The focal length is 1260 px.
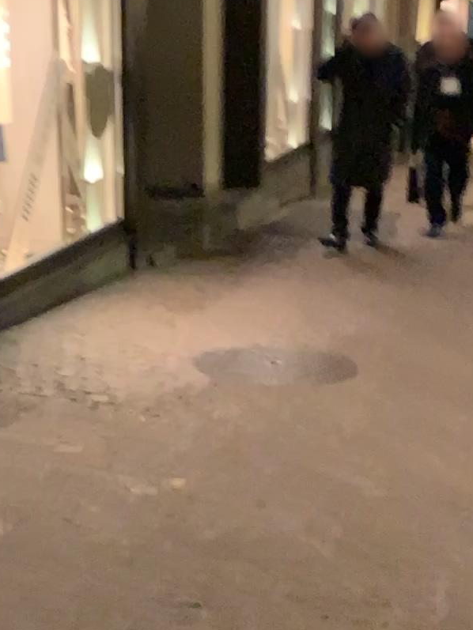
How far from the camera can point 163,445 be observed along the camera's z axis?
13.9 ft

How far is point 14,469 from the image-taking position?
3945mm

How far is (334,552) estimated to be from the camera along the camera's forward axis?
3.40 meters

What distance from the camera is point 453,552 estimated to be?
135 inches

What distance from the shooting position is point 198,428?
4427 millimetres
